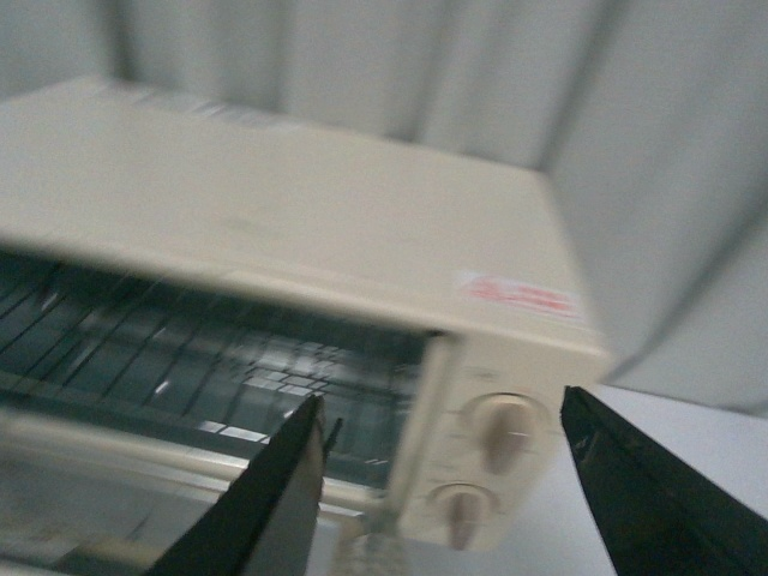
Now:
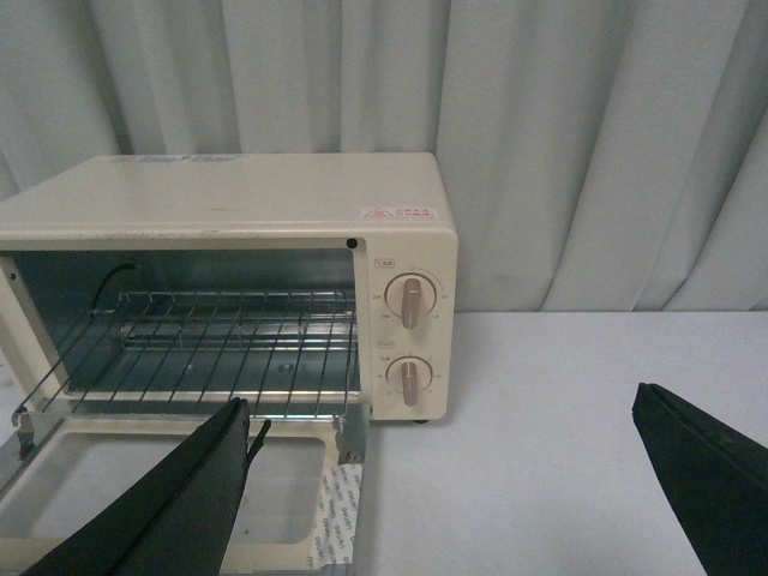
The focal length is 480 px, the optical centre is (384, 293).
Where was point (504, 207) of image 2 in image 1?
[613, 262]
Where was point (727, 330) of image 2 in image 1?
out of view
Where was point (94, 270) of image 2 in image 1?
hidden
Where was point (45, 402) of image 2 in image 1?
out of view
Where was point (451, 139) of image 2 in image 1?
[578, 164]
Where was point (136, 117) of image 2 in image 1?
[150, 31]
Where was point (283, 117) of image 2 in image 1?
[355, 80]
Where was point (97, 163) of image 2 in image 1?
[83, 89]
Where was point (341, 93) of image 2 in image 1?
[445, 64]
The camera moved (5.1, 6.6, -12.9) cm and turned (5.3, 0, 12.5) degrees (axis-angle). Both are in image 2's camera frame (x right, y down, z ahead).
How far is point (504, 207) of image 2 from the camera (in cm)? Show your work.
In image 1: (613, 262)
Lens distortion: small
With the camera's turn undone = (613, 262) rotated by (-5.3, 0, -12.5) degrees = (604, 258)
Parallax in x = 604 - 504 = 100 px
Pixels from centre = 604 - 384 = 220 px
Depth = (focal length · move right - pixels from centre · move ahead) / parallax = (480 · 5.1 - 220 · (-12.9)) / 100 = (2448 - (-2838)) / 100 = 5286 / 100 = 52.9 cm
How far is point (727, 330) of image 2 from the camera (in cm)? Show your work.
In image 1: out of view, so can't triangulate
Depth ≈ 58.0 cm
